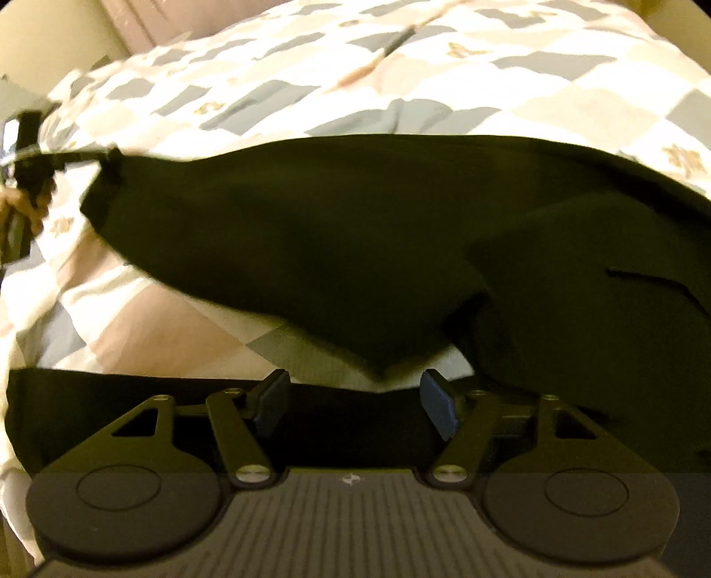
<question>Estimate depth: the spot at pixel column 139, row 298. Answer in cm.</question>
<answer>approximately 25.5 centimeters</answer>
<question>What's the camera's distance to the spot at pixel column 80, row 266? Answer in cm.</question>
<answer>approximately 31.7 centimeters</answer>
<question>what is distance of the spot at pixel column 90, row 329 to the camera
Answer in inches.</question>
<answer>approximately 10.2 inches</answer>
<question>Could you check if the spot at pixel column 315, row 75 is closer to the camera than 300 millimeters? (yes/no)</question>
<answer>no</answer>
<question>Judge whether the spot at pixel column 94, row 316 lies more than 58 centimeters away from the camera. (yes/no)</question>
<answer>no</answer>
